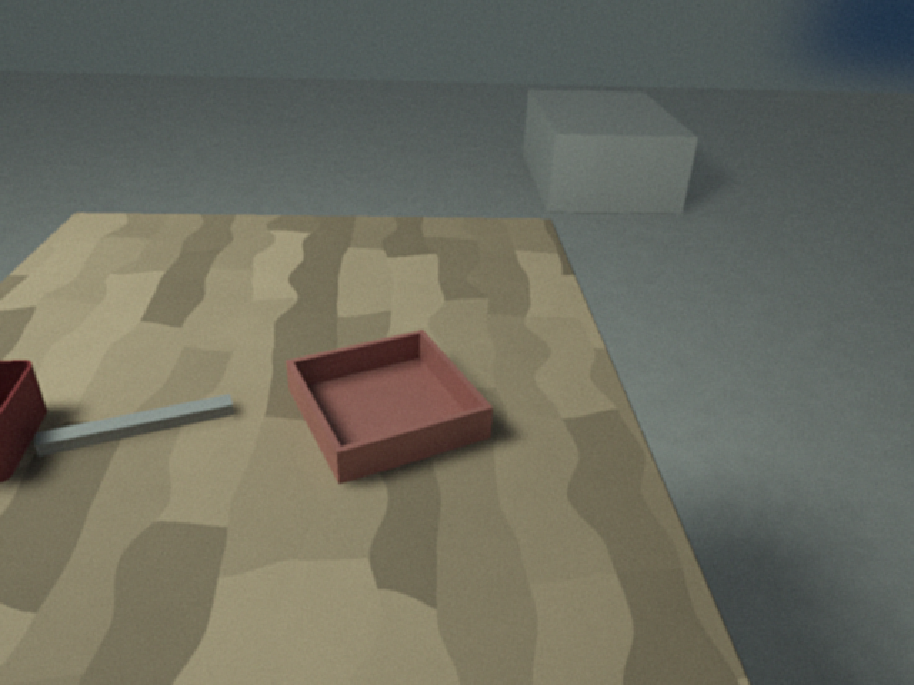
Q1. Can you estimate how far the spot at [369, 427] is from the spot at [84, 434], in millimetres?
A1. 185 millimetres.

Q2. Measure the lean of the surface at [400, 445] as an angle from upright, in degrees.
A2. 0 deg.

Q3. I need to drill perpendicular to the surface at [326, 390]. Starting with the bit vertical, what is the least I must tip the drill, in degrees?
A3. 0 deg.

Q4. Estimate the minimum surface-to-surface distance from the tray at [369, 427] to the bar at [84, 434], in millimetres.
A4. 42 millimetres.

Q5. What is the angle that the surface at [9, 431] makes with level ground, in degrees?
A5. 90 deg.

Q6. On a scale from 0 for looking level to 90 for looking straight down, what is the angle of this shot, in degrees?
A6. 32 deg.

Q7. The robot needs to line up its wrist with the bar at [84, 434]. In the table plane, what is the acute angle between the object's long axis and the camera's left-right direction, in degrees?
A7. 23 deg.

